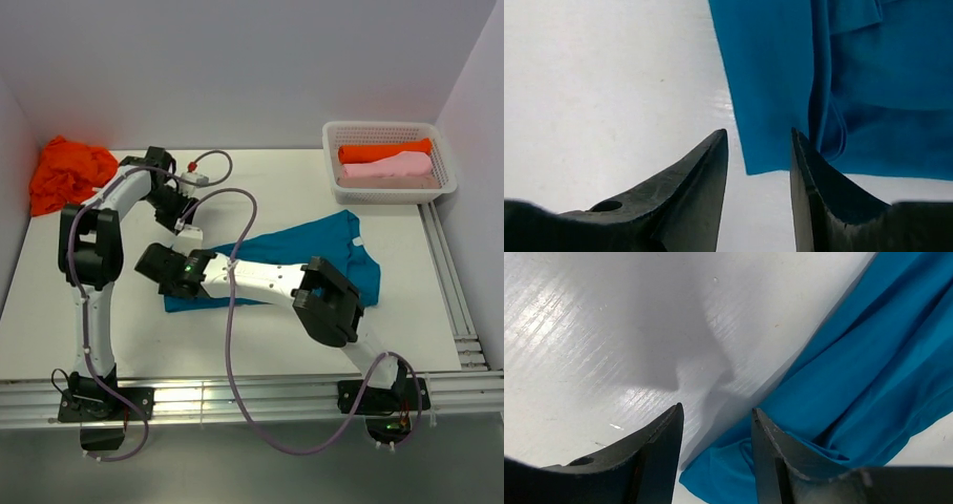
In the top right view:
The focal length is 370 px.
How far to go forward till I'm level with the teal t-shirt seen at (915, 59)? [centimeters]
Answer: 4.1 cm
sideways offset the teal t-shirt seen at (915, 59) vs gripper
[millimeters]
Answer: right 71 mm
